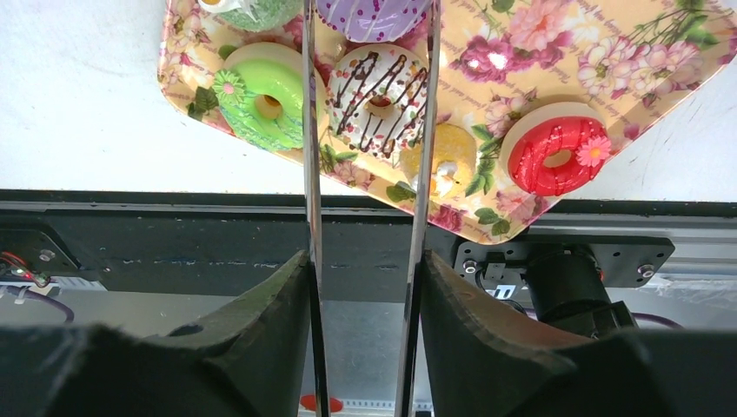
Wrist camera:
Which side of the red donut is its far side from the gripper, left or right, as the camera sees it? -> right
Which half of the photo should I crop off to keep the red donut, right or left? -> left
